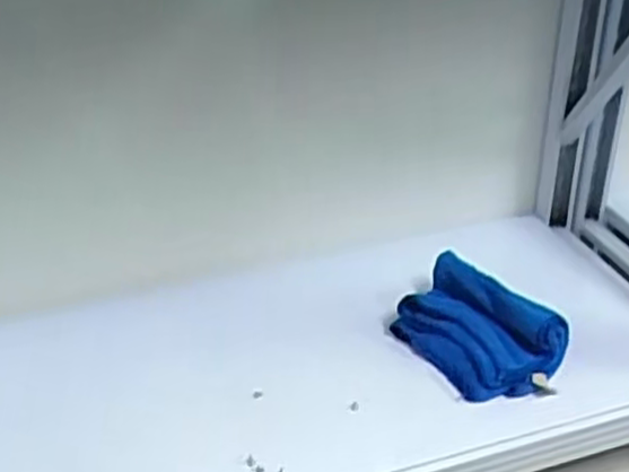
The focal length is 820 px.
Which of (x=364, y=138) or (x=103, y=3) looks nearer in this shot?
(x=103, y=3)

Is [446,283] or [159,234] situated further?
[446,283]

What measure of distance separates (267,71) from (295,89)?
59mm

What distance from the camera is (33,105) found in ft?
2.216

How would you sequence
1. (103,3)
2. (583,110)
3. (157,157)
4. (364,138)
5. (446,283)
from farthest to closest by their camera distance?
1. (583,110)
2. (446,283)
3. (364,138)
4. (157,157)
5. (103,3)

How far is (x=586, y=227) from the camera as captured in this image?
121.2 centimetres

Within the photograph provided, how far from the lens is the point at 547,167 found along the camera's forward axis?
46.71 inches

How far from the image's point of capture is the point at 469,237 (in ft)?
3.692

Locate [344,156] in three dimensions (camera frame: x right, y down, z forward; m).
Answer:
(0.031, -0.082, 0.850)

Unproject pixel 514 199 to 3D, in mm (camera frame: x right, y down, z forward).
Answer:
(294, -54, 1212)

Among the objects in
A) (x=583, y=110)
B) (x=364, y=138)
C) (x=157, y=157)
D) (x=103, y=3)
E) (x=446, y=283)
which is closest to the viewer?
(x=103, y=3)

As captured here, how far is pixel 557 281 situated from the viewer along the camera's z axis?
3.592 ft

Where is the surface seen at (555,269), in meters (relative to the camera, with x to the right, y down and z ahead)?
(0.327, 0.045, 1.123)

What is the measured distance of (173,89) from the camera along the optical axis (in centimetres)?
59.0

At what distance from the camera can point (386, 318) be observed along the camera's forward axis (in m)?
1.011

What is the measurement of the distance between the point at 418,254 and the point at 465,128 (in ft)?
0.740

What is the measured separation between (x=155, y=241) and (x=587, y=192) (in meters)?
0.643

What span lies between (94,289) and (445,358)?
1.415 feet

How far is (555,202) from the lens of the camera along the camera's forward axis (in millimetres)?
1217

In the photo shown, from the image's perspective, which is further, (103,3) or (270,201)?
(270,201)

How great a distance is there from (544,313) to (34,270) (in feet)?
1.912

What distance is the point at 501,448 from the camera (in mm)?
851

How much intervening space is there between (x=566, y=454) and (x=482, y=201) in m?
0.389
